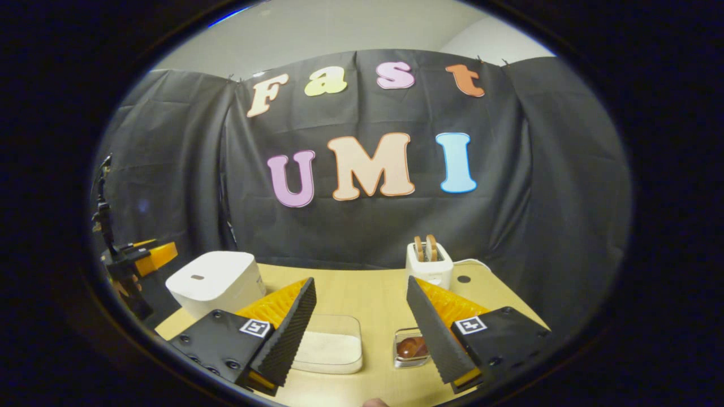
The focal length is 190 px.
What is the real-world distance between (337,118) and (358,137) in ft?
0.506

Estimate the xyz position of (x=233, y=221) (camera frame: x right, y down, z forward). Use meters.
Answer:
(-0.736, 0.088, 0.854)

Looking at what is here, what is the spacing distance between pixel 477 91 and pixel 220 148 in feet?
5.167

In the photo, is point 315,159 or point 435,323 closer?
point 435,323

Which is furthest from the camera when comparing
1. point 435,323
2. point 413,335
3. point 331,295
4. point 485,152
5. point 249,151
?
point 249,151

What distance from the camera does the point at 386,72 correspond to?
2.406 feet

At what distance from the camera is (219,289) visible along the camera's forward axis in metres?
0.270

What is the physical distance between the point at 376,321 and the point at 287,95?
1.272 meters

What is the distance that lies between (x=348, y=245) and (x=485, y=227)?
71.6cm

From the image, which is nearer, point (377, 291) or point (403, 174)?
point (377, 291)

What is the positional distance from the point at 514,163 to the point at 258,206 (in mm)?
1438

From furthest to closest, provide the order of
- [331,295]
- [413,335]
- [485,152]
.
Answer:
[485,152] > [331,295] > [413,335]

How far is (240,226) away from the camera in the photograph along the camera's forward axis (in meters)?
0.874

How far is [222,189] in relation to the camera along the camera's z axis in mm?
832

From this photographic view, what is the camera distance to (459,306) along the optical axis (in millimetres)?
88

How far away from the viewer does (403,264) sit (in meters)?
0.879

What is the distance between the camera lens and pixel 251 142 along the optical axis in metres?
0.861

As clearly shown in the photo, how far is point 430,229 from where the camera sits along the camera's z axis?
0.828m

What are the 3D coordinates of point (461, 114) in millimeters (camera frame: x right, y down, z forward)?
(514, -551, 724)

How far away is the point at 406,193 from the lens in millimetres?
822

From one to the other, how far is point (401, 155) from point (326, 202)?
0.437 m

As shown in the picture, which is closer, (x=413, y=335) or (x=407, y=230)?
(x=413, y=335)

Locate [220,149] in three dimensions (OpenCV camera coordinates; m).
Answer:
(-0.861, -0.405, 0.802)
